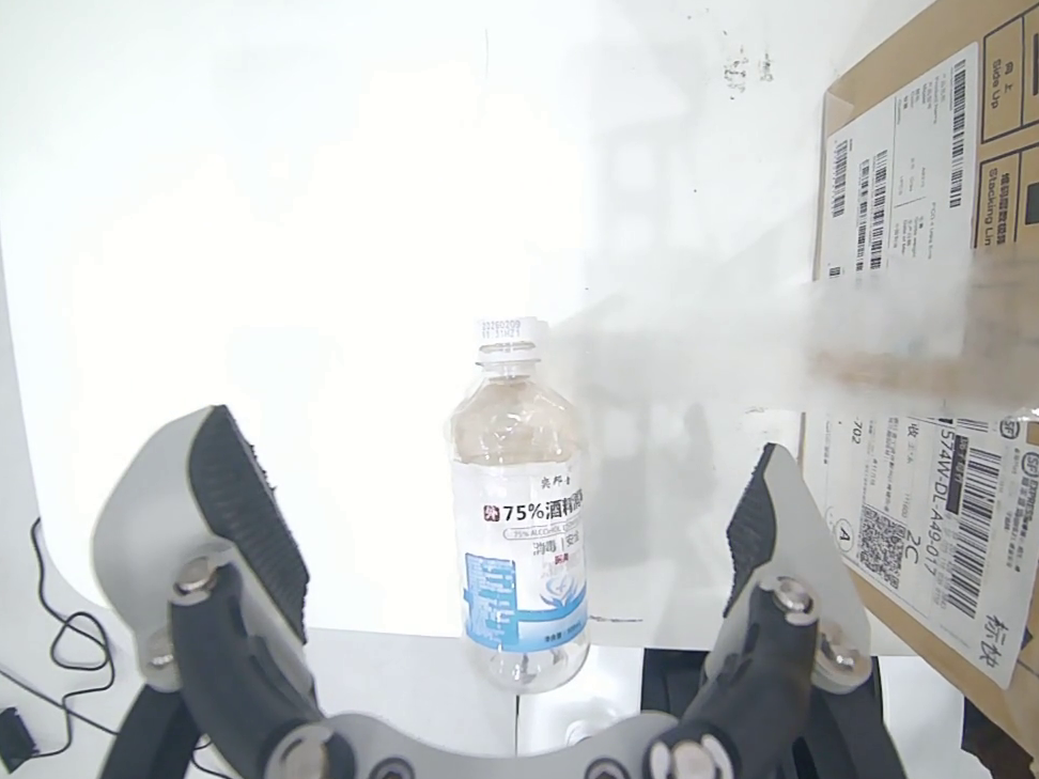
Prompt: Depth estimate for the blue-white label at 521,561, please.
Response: 0.218 metres

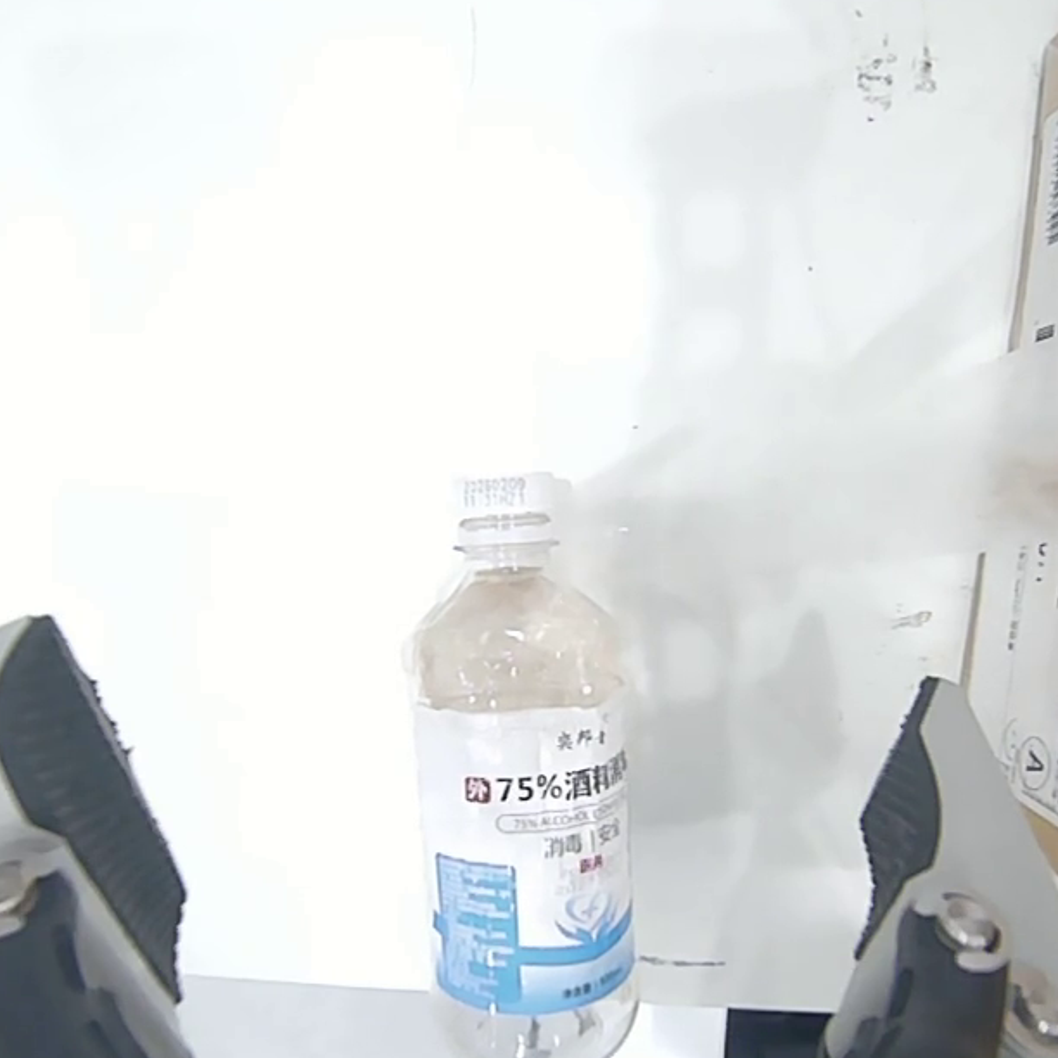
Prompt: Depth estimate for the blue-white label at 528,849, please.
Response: 0.217 metres

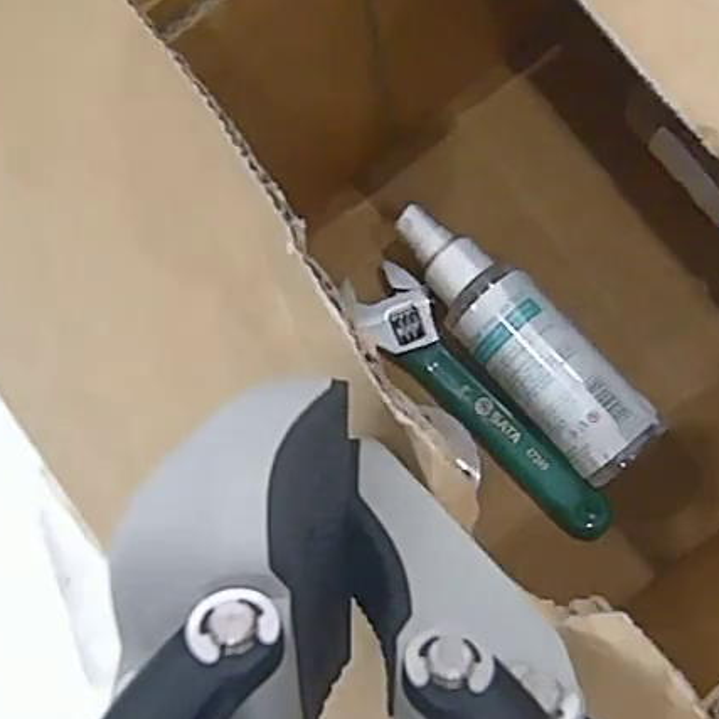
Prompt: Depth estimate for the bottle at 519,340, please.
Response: 0.319 metres

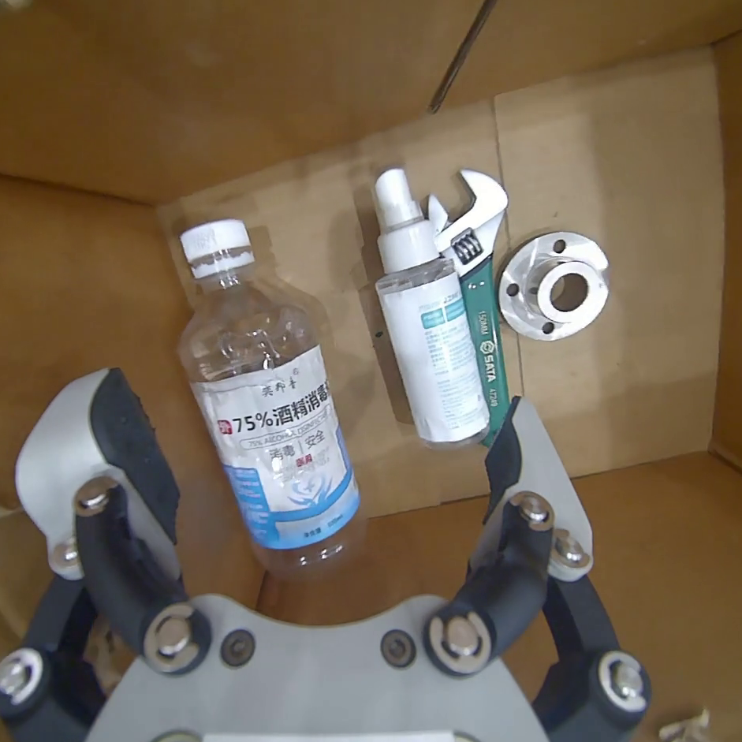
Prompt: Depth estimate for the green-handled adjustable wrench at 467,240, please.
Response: 0.201 metres

